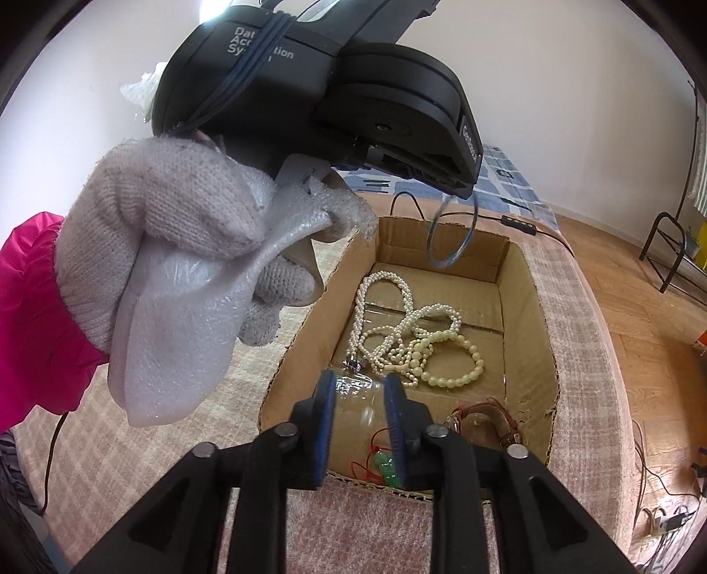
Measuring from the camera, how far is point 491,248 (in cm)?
27.8

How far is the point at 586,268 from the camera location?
2.906 feet

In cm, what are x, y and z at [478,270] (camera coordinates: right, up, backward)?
(14.6, 4.3, -29.9)

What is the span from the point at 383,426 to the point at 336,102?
194 millimetres

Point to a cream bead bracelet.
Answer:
(455, 358)

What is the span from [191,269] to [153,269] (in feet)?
0.039

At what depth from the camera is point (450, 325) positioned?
25.6cm

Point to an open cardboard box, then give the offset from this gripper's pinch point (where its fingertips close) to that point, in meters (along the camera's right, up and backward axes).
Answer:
(442, 261), offset (0.101, 0.090, -0.177)

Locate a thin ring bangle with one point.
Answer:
(453, 234)

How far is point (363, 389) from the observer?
0.694 feet

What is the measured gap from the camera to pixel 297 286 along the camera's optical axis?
0.309ft

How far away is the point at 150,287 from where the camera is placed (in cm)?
6.0

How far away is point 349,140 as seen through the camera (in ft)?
0.232

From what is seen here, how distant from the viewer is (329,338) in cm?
22.8

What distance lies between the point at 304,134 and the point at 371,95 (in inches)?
0.85

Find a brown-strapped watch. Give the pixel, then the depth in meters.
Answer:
(486,420), 0.179 meters

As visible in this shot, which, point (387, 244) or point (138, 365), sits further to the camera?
point (387, 244)

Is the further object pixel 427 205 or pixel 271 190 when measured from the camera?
pixel 427 205

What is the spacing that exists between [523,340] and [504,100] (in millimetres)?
1507

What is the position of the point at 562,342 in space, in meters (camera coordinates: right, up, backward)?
(0.221, -0.038, -0.228)
